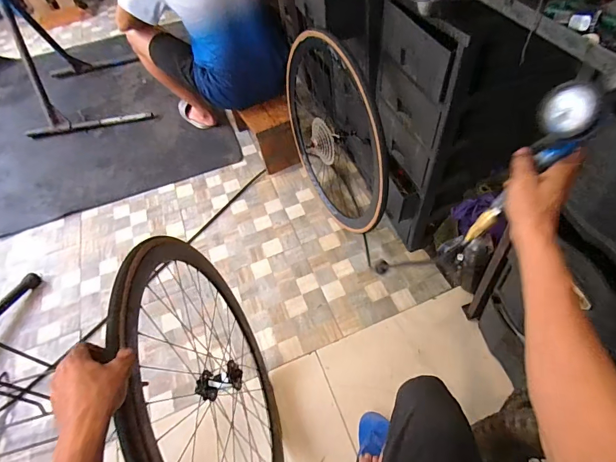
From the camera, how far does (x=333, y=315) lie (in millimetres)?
1219

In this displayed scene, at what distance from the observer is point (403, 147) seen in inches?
45.02

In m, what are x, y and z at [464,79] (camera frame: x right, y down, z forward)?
(0.354, -0.343, 0.825)

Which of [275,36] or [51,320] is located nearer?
[51,320]

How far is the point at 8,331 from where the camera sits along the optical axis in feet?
4.297

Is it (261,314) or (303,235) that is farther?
(303,235)

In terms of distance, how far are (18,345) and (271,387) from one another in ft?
2.734

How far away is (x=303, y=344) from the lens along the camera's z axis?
1.169 meters

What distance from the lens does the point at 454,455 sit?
512 millimetres

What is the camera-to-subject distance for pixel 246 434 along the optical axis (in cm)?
77.8

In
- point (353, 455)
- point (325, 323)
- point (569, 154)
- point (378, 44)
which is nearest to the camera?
point (569, 154)

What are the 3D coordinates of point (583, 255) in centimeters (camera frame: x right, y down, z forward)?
(46.8, 4.2, 60.5)

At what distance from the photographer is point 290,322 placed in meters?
1.220

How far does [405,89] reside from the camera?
103.1 centimetres

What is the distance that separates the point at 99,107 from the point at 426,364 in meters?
2.082

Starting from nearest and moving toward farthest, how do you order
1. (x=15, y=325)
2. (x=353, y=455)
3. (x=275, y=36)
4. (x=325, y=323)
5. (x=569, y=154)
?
(x=569, y=154) < (x=353, y=455) < (x=325, y=323) < (x=15, y=325) < (x=275, y=36)

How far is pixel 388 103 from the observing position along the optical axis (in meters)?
1.129

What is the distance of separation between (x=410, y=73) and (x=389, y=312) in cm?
70.9

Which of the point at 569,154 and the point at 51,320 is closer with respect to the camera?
the point at 569,154

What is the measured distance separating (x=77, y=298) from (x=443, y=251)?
1.292m

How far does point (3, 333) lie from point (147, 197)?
0.664 m

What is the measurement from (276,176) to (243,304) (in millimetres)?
595

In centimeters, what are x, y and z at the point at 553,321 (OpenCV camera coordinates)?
(26.3, 9.7, 38.3)
